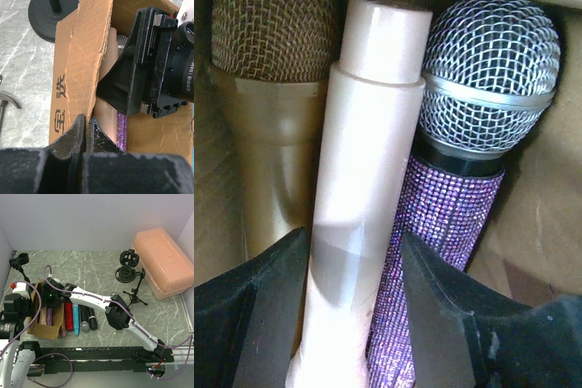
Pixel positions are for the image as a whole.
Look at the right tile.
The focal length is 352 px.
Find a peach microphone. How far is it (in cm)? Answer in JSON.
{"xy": [361, 153], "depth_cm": 11.2}
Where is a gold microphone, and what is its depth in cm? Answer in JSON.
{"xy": [268, 137], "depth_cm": 12.5}
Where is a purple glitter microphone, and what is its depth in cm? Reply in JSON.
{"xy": [450, 202], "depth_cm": 13.2}
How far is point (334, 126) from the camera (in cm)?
11.3
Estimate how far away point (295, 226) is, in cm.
14.4
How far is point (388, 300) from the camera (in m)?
0.162
